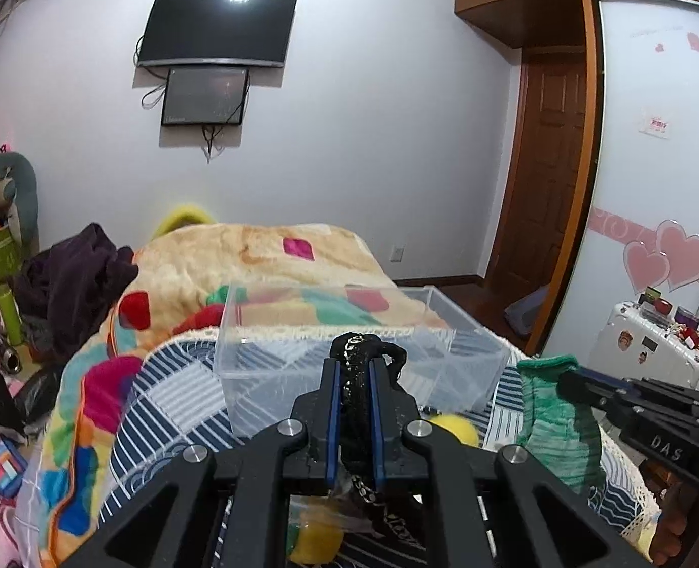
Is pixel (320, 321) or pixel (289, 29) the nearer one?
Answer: pixel (320, 321)
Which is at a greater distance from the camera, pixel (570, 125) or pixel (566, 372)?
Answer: pixel (570, 125)
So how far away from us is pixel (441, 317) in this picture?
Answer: 0.362 metres
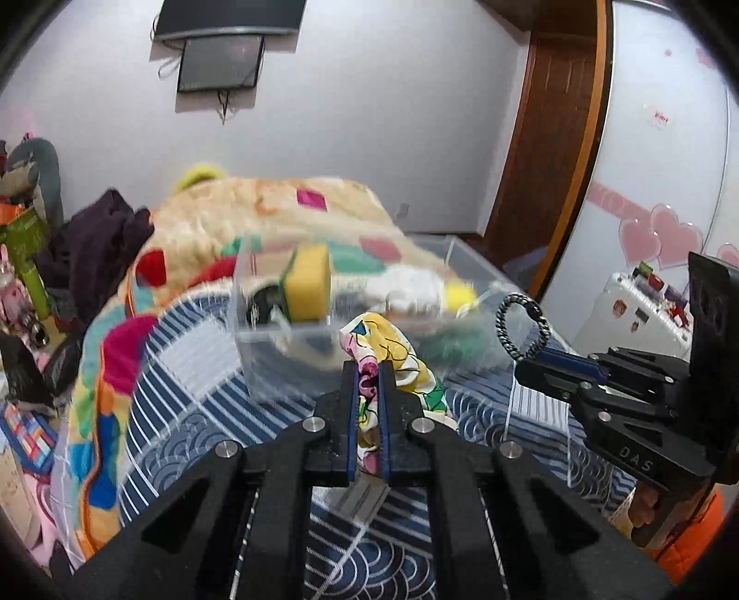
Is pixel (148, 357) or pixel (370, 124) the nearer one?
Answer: pixel (148, 357)
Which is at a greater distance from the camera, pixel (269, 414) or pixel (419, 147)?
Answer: pixel (419, 147)
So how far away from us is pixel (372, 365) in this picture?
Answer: 0.111 metres
